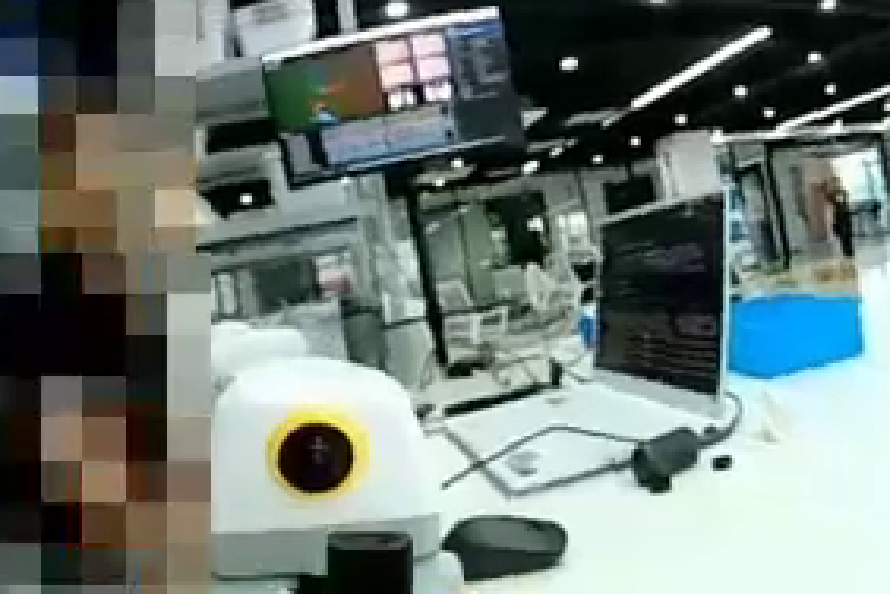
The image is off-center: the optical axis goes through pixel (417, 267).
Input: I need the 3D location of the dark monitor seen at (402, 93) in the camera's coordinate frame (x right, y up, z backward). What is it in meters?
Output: (0.036, 0.492, -1.570)
